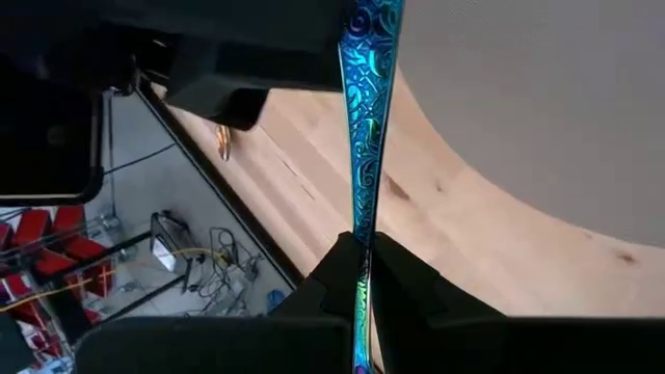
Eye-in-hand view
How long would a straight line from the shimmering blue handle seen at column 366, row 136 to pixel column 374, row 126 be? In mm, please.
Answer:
3
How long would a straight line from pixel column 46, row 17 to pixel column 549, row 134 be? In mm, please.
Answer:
258
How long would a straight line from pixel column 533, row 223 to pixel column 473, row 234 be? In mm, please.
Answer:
49
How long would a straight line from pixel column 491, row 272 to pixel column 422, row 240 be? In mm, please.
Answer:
66
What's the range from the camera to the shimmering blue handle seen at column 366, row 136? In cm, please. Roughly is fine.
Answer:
9
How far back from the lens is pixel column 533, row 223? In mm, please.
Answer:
253
